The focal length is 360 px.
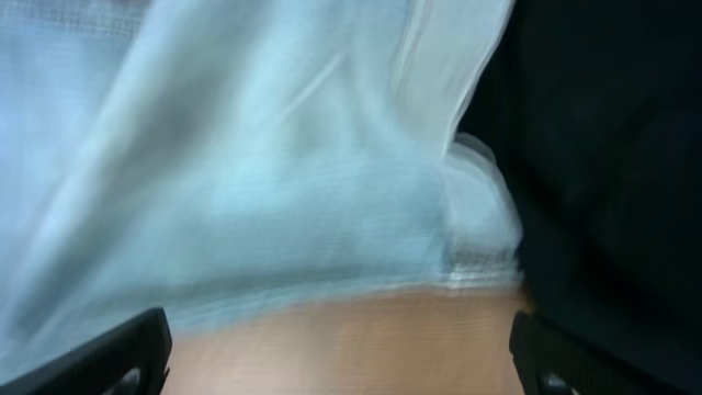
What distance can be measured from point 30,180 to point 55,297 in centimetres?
8.1

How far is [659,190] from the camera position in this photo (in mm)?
126

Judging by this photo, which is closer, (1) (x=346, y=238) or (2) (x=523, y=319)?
(2) (x=523, y=319)

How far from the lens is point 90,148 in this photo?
22.2 centimetres

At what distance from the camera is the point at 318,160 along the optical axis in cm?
19.8

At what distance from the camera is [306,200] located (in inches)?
7.92

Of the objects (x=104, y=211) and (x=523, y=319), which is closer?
(x=523, y=319)

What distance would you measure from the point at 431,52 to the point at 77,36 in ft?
0.70

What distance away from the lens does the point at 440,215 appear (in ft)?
0.62

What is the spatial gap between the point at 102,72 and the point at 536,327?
10.16 inches

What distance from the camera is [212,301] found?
0.22 meters

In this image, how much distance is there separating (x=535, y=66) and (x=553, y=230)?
68mm

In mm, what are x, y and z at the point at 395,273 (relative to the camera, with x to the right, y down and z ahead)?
(26, 43, 197)

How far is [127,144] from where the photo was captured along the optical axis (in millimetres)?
217

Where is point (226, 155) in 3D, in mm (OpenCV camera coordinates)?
(-71, -24, 207)

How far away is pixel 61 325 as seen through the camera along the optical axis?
24.1cm

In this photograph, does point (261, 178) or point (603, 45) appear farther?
point (261, 178)

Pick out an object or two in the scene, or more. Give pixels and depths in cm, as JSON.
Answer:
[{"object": "blurred denim", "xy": [252, 165], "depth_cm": 20.5}]
